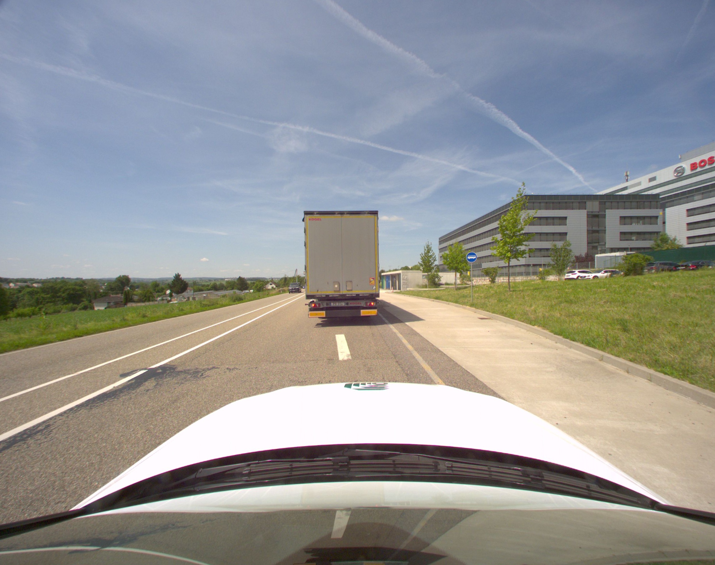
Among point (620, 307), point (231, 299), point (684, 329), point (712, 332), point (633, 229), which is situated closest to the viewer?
point (712, 332)

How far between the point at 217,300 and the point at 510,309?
2393 cm

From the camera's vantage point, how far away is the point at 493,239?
1696 cm

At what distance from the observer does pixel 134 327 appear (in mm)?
11331

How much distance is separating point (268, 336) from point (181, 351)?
2121 mm

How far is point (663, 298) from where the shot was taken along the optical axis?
27.6 feet

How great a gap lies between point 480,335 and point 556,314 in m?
3.29

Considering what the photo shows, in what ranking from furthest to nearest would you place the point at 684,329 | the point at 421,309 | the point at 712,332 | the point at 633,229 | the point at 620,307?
the point at 633,229, the point at 421,309, the point at 620,307, the point at 684,329, the point at 712,332

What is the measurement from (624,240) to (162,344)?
100722 mm

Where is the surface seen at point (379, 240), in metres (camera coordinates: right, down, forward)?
(0.60, -1.36, 9.12)

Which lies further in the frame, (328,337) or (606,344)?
(328,337)

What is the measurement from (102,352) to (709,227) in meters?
130

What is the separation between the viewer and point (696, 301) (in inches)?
285

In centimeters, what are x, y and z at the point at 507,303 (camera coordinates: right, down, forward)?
(665, 104, 1231)

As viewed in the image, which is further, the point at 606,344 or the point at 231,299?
the point at 231,299

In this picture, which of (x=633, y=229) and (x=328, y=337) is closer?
(x=328, y=337)

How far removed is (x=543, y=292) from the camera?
45.2 ft

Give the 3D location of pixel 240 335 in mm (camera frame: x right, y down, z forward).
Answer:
(-3695, 1626, 8086)

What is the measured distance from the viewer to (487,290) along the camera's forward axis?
63.1 feet

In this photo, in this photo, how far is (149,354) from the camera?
6175 mm

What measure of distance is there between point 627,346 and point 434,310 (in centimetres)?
872

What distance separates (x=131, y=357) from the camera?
5.97 metres

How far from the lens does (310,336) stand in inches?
301
